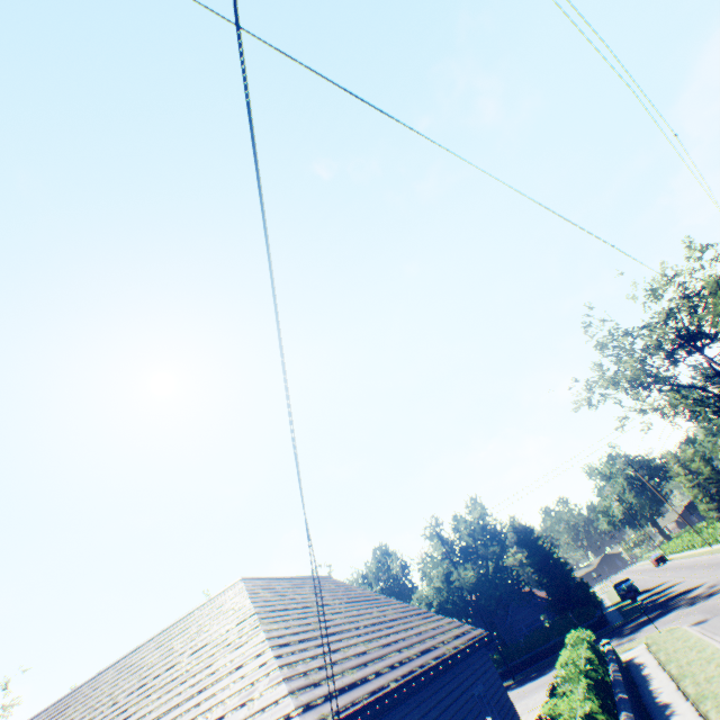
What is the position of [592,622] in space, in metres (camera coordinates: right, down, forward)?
(19.22, 21.73, 29.78)

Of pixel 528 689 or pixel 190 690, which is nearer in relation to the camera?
pixel 190 690

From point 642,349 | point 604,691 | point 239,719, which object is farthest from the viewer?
point 642,349

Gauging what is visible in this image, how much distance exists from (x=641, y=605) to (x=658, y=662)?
20.6 m

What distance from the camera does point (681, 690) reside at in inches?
428

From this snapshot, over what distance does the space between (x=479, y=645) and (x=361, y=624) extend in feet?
12.6

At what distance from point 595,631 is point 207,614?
3349 centimetres

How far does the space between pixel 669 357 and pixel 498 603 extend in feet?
97.5

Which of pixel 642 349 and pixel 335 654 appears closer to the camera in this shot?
pixel 335 654

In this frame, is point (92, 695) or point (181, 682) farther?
point (92, 695)

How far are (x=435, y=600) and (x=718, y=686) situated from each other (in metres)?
27.9

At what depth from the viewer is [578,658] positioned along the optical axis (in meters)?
11.6

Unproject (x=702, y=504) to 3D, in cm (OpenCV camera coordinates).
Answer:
(6554, 2766, 6888)

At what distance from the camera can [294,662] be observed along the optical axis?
6.55m

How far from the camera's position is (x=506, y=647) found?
107 feet

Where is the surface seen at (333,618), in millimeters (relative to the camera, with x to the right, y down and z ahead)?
(-727, 7105, 9906)

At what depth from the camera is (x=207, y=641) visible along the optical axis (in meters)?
9.18

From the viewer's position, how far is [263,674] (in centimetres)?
629

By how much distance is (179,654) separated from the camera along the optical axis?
9.68m

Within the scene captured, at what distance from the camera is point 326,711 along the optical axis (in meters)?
5.17

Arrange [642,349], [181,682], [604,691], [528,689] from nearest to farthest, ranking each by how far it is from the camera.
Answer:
[181,682] < [604,691] < [528,689] < [642,349]

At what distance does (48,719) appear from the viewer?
12156mm

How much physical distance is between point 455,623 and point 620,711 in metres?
4.82
